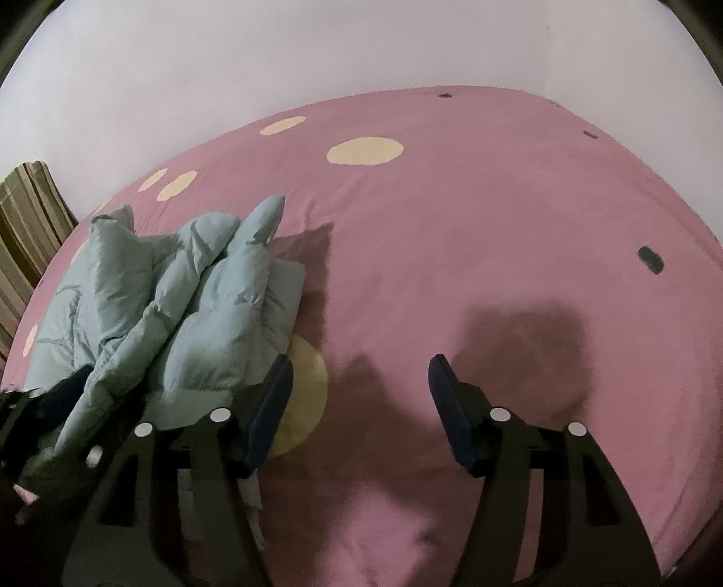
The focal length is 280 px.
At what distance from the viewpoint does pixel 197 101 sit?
0.514m

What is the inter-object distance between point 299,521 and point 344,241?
8.00 inches

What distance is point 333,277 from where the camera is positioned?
8.15 inches

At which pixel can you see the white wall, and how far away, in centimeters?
(271, 68), 48.9 centimeters

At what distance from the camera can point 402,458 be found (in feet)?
0.405

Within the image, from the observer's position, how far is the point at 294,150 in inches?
15.02

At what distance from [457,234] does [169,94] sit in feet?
2.662

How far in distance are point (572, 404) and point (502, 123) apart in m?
0.436

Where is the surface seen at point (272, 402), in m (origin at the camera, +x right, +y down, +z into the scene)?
(-0.030, 0.036, 0.084)

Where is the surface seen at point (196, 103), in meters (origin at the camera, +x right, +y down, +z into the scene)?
(-0.441, -0.498, 0.517)

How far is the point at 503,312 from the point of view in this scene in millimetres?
164

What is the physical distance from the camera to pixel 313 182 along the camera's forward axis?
303 mm

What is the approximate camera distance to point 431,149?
315 millimetres

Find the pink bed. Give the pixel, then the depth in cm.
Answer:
(452,217), 22.7 cm

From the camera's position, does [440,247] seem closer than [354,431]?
No

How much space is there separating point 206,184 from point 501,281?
0.442 m

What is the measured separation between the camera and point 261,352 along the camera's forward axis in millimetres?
149

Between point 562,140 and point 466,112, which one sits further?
point 466,112
